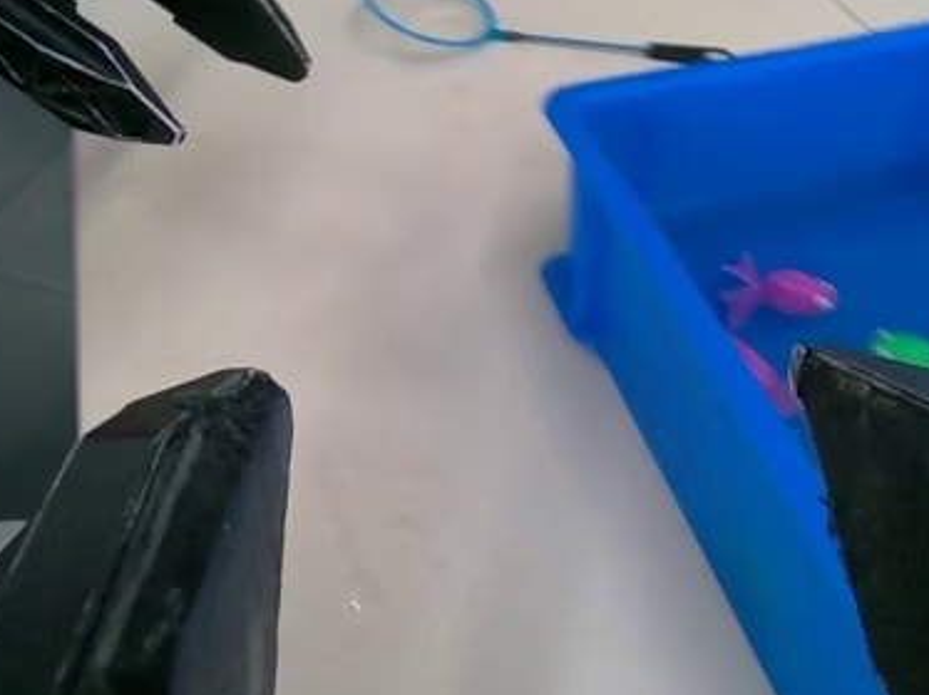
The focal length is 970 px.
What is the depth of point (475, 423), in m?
0.336
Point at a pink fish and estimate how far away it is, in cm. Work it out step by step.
Position in the image: (791, 291)
Edge pixels: (723, 293), (816, 277)
Size in pixels = √((816 - 723)² + (293 - 277)²) = 94 px
Real size ≈ 3.3 cm
Distance from the camera = focal length · real size / size in pixels = 970 · 3.3 / 94 = 34.1 cm
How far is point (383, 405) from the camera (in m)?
0.343
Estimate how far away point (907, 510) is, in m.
0.077
